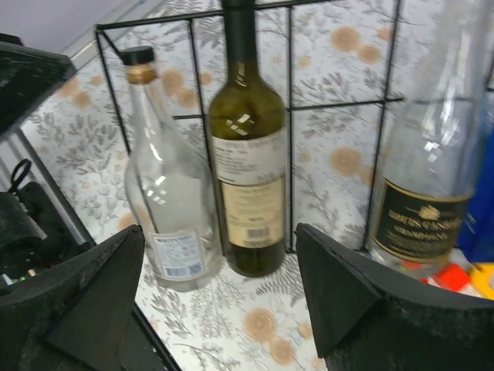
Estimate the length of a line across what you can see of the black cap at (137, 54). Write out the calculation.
True size ≈ 2.6 cm
Edges: (121, 57), (153, 53)
Apparent size = √((153 - 121)² + (57 - 53)²) = 32 px
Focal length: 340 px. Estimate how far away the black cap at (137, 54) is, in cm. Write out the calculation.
Distance = focal length × true size / apparent size = 340 × 2.6 / 32 = 27.6 cm
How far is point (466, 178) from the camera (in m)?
0.284
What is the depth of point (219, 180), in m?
0.325
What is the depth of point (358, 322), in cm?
8.1
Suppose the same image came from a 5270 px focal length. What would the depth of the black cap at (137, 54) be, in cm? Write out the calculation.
Distance = focal length × true size / apparent size = 5270 × 2.6 / 32 = 428.2 cm
